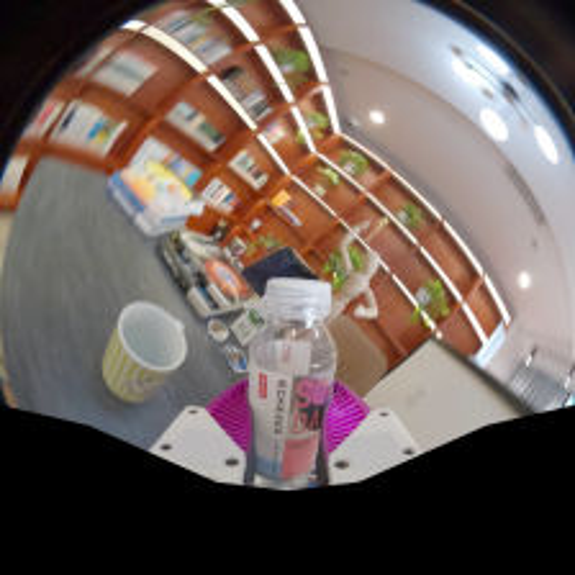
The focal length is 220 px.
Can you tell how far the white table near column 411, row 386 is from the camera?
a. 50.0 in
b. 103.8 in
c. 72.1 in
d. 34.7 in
d
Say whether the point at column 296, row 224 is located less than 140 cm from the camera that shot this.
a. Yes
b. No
b
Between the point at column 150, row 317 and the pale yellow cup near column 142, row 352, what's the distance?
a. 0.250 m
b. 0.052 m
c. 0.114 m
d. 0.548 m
b
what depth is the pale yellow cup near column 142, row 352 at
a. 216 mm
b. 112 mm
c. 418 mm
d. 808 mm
a
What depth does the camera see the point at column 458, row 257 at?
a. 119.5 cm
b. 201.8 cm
b
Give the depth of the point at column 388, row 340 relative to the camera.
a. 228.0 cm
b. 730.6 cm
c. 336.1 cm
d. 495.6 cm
a
